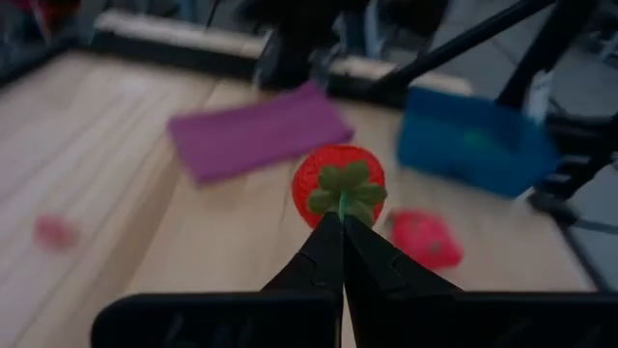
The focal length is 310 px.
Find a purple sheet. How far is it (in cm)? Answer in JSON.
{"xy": [258, 137], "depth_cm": 40.6}
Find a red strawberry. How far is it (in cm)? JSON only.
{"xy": [337, 186], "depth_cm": 12.7}
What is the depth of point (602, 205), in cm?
152.5
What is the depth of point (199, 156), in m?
0.363
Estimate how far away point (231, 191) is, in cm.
34.1
